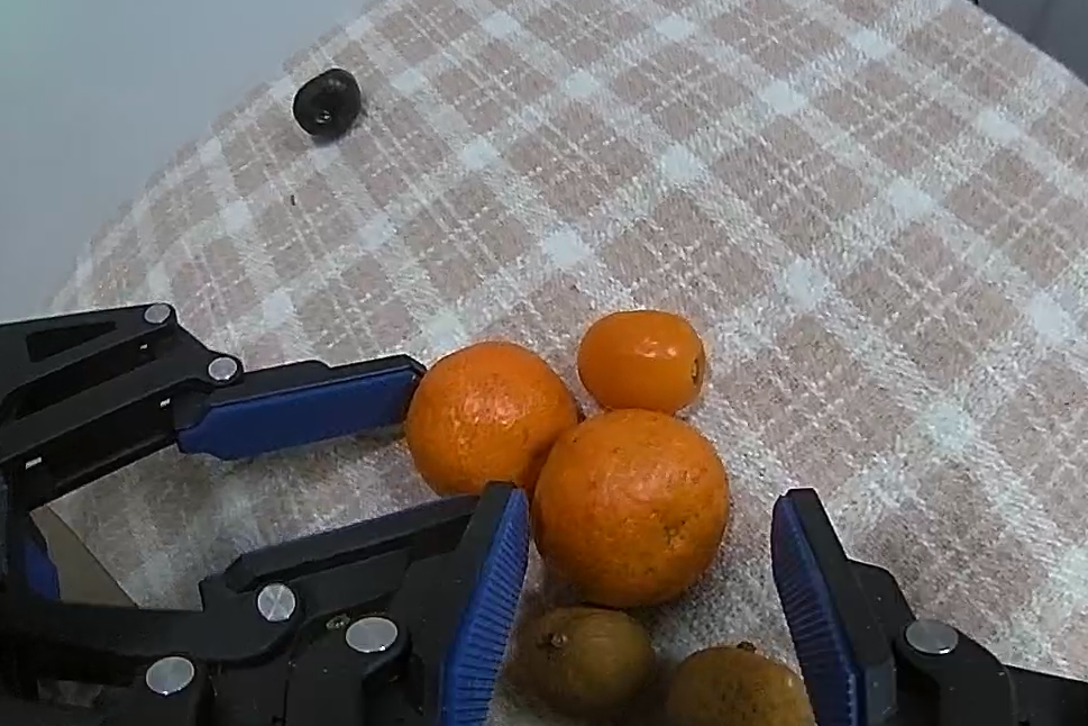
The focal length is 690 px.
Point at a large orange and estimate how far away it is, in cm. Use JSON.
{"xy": [634, 499], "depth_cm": 12.2}
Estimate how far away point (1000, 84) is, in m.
0.180
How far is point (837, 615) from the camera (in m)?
0.084
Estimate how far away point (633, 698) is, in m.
0.123
